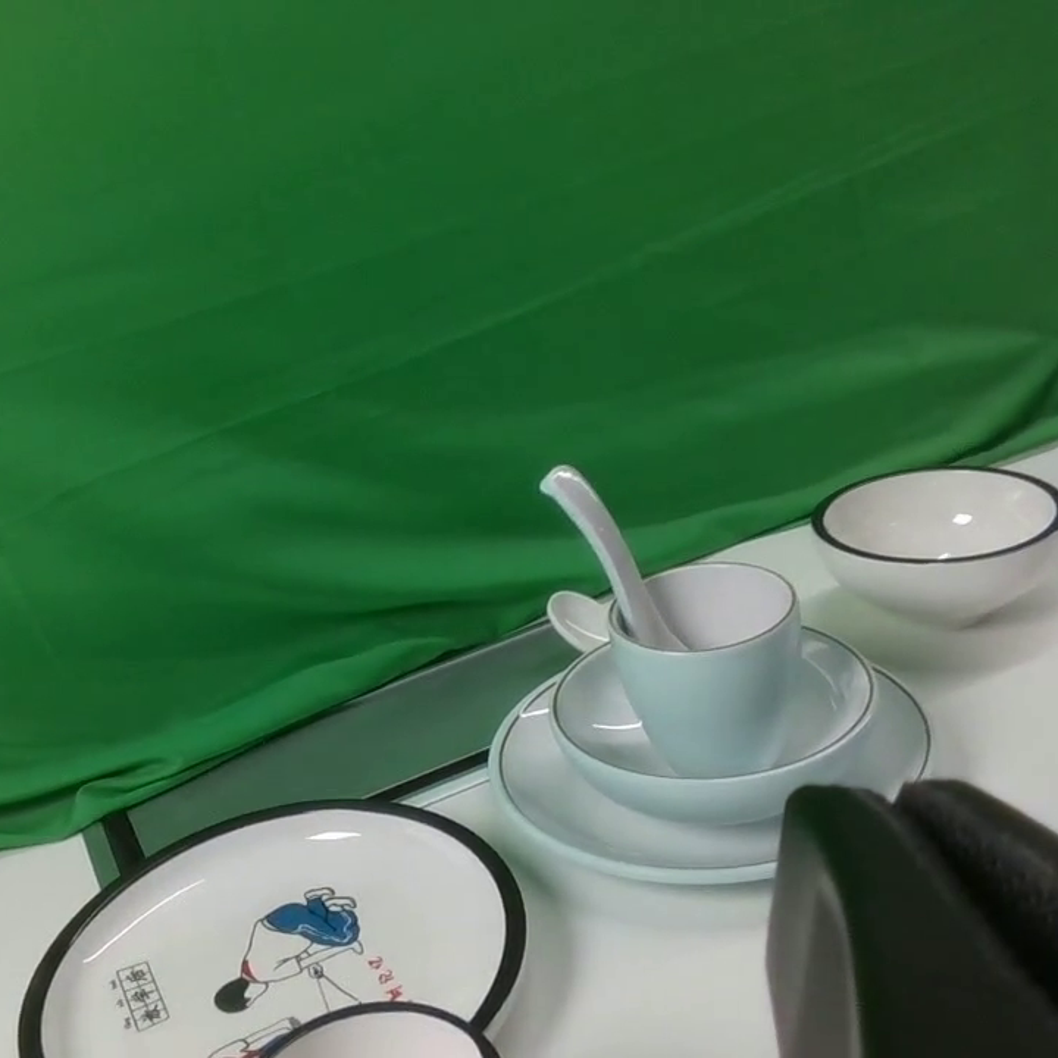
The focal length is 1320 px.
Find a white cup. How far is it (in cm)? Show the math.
Position in the image: (710, 688)
Edge pixels: (617, 670), (797, 670)
Apparent span = 797 - 617 = 180 px
Actual span ~ 6.7 cm
Distance from the camera = focal length * actual span / apparent span = 1320 * 6.7 / 180 = 49.1 cm
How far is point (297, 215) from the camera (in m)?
0.630
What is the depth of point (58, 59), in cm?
57.4
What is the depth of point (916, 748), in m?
0.532
